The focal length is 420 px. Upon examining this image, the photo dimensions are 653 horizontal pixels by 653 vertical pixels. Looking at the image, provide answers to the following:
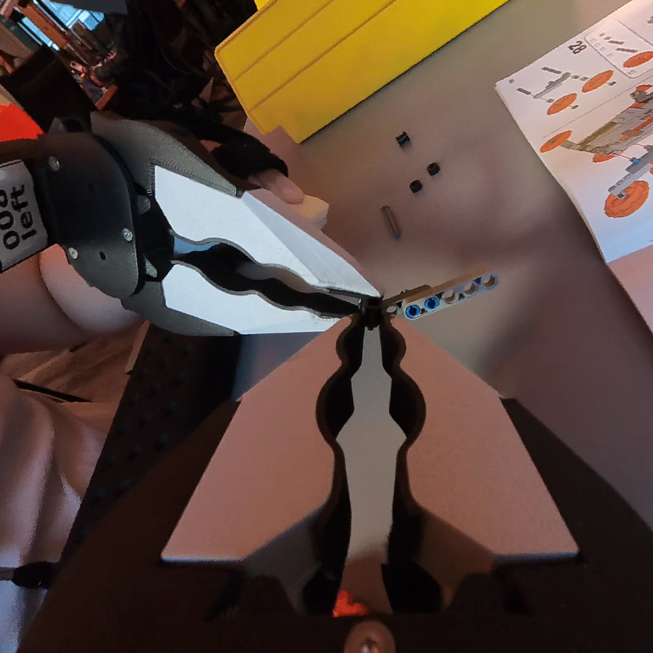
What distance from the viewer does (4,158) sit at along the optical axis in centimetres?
19.8

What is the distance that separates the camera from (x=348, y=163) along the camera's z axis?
354mm

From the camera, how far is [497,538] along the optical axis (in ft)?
0.202

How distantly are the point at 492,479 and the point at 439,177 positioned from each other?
23.3 centimetres

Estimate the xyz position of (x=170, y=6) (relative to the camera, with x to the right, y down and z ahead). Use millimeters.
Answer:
(-1059, -2243, 3340)

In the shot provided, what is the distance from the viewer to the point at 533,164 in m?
0.220

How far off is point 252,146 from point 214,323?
0.263ft

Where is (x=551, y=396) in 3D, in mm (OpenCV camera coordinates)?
(84, 26, 145)

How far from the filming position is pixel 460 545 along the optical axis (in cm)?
6.2

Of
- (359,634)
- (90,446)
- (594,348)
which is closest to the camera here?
(359,634)

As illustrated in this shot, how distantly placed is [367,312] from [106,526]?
0.109m

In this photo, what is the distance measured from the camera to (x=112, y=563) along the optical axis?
0.215 ft

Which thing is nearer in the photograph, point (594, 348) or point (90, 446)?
point (594, 348)

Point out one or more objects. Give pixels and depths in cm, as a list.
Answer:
- grey beam (446, 295): 16.6 cm

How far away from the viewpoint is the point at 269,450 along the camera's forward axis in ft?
0.273

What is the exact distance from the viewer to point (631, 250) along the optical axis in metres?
0.155

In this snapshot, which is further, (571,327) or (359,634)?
(571,327)

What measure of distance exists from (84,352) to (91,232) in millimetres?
2865
